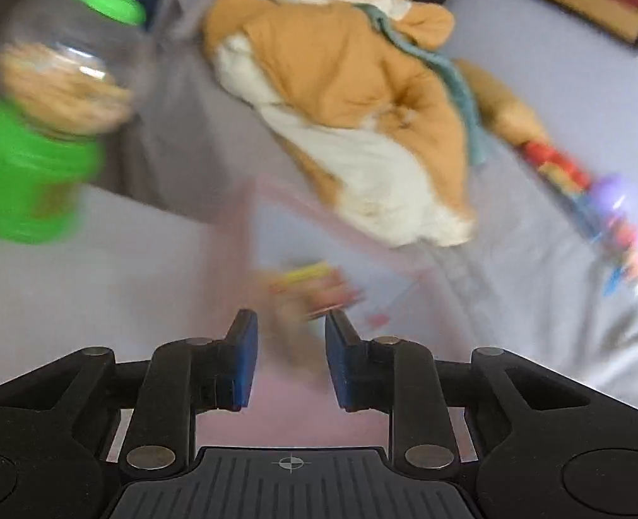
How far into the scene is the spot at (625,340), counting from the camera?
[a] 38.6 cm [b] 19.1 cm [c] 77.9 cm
[c] 77.9 cm
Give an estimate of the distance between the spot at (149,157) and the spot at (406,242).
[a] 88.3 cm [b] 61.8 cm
[b] 61.8 cm
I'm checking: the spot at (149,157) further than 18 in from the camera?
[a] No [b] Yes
[b] Yes
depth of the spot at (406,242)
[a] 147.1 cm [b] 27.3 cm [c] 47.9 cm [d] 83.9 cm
[d] 83.9 cm
